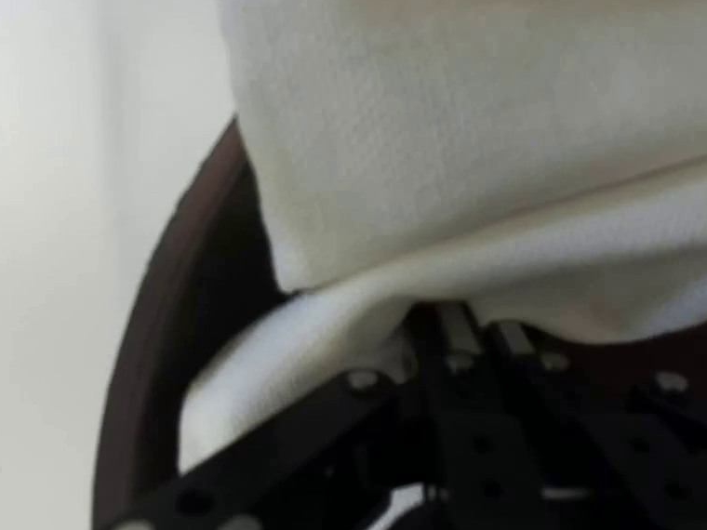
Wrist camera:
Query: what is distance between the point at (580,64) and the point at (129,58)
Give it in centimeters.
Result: It's about 11 cm.
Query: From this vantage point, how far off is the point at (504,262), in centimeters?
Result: 14 cm from the camera.
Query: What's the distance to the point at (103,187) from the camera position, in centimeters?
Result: Estimated at 19 cm.
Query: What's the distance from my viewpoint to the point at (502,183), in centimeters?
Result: The depth is 13 cm.
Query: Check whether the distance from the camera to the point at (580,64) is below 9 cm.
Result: No.
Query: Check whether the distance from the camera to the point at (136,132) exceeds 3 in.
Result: Yes.
